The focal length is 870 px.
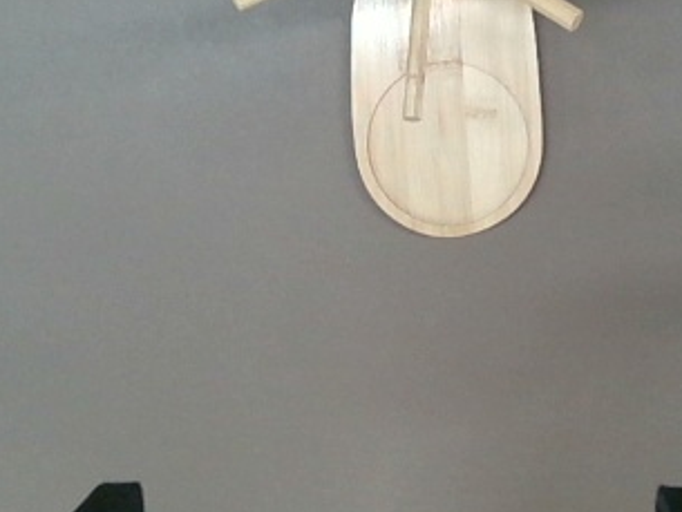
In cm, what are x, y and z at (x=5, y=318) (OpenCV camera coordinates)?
(-25.9, 4.8, 71.9)

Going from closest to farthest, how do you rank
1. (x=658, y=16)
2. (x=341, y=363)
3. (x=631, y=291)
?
(x=658, y=16)
(x=631, y=291)
(x=341, y=363)

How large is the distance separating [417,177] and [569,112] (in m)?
0.12

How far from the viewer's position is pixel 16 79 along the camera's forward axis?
0.68 metres

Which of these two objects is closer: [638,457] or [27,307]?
[638,457]

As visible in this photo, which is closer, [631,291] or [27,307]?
[631,291]

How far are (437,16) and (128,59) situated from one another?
9.13 inches

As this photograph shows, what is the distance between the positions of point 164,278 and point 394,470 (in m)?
0.23

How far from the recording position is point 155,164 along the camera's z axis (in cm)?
67.5

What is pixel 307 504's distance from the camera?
0.71 meters

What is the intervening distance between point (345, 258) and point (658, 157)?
0.809ft

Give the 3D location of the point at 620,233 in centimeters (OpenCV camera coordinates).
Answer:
(21.0, -1.7, 63.0)

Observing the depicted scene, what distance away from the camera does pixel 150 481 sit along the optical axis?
28.79 inches

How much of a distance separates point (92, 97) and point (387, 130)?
22.4cm

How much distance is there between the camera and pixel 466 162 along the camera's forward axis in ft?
2.06

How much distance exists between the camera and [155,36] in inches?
25.75

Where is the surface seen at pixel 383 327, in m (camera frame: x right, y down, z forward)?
(0.034, 0.055, 0.674)

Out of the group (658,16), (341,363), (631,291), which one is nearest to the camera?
(658,16)

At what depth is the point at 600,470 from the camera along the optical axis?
0.67 metres

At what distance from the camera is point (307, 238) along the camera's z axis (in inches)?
26.32

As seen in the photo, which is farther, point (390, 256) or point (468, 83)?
point (390, 256)

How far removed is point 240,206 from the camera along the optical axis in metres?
0.67

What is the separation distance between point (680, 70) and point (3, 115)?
50.7cm
